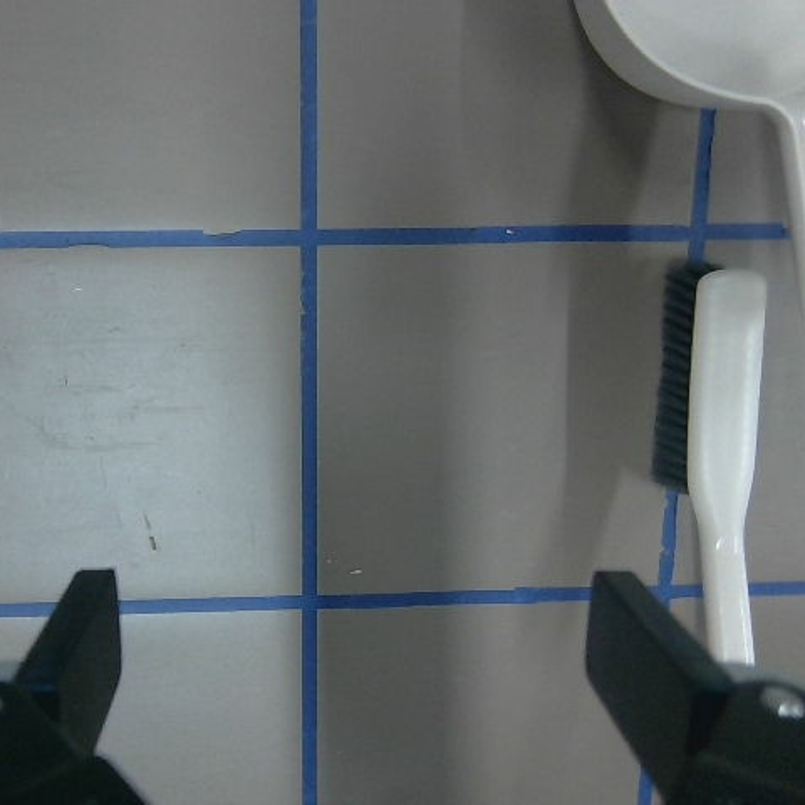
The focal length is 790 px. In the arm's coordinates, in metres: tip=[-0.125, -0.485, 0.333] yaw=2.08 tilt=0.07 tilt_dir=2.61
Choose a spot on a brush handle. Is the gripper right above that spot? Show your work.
Brush handle: pixel (728, 314)
Spot straight below the gripper: (296, 371)
Gap right in the image ≈ 0.240 m
Gap up in the image ≈ 0.033 m
Image right, in the arm's axes = (cos(yaw), sin(yaw)) = (cos(2.08), sin(2.08)) = (-0.487, 0.873)
Image up, in the arm's axes = (-sin(yaw), cos(yaw)) = (-0.873, -0.487)
Move = gap right · image right + gap up · image up = 0.240 · (-0.487, 0.873) + 0.033 · (-0.873, -0.487) = (-0.146, 0.193) m
Goal = tip + move = (-0.125, -0.485) + (-0.146, 0.193) = (-0.271, -0.292) m
Distance to move = √((-0.146)² + 0.193²) = 0.242 m
Lined up (within 0.02 m)? 0.242 ≥ 0.02, so no
